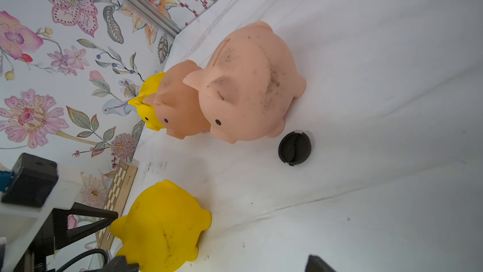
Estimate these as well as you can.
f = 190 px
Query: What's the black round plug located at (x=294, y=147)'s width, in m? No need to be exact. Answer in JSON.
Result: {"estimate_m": 0.04}
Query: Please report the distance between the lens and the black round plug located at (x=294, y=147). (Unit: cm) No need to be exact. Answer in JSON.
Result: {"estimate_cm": 21}
